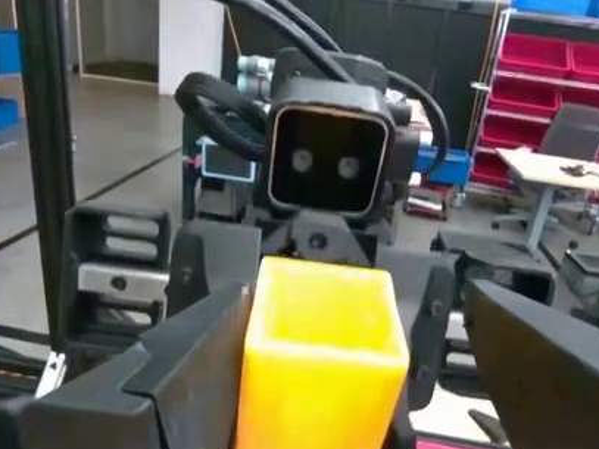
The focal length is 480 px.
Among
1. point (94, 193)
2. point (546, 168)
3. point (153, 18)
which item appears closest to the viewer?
point (546, 168)

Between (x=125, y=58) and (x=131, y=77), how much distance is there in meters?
0.242

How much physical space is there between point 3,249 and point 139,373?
10.500ft

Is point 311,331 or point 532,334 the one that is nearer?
point 532,334

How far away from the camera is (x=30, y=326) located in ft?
7.145

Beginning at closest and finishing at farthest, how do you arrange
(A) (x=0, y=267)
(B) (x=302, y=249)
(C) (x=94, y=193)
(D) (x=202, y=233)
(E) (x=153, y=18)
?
(D) (x=202, y=233) < (B) (x=302, y=249) < (A) (x=0, y=267) < (C) (x=94, y=193) < (E) (x=153, y=18)

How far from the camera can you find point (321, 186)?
0.630 ft

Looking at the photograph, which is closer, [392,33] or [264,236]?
[264,236]

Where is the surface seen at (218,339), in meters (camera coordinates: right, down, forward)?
(-0.014, 0.019, 0.081)

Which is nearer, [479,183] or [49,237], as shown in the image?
[49,237]

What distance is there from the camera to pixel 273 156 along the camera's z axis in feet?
0.616

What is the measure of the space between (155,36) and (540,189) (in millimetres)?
4735

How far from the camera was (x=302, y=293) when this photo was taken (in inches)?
4.37

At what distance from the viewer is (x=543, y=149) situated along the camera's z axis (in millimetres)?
3603

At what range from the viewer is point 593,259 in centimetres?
235.9

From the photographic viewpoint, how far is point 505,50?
416.7 cm

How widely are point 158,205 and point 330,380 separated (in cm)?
368.8

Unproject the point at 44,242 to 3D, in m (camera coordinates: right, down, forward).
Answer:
(-0.305, 0.021, 0.578)

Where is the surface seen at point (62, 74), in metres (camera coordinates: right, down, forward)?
(-0.255, -0.162, 0.515)

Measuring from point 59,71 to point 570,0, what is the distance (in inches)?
174.76

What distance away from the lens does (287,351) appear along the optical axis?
91 millimetres

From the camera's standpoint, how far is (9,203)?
329.8 centimetres

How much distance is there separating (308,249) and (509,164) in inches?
127.39
